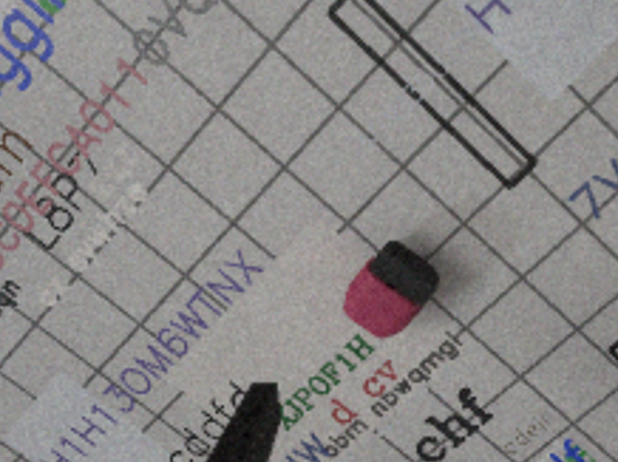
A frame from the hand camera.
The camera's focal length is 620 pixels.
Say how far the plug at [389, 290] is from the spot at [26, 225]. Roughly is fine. Around 13 cm.
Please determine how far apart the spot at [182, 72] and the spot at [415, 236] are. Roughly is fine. Around 9 cm.
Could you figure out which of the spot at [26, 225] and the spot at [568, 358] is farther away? The spot at [26, 225].
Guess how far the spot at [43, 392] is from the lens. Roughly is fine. Around 27 cm.
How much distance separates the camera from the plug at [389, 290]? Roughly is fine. Around 19 cm.
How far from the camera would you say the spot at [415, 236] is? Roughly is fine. Around 20 cm.
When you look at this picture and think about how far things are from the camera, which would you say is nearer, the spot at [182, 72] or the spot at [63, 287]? The spot at [182, 72].
